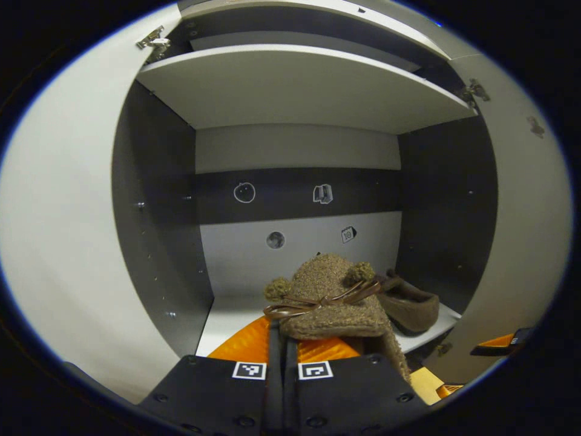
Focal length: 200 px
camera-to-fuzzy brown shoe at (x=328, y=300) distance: 11.1 cm
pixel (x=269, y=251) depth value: 41.3 cm
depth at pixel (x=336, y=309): 10.1 cm
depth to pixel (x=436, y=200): 33.3 cm
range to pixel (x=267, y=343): 8.7 cm
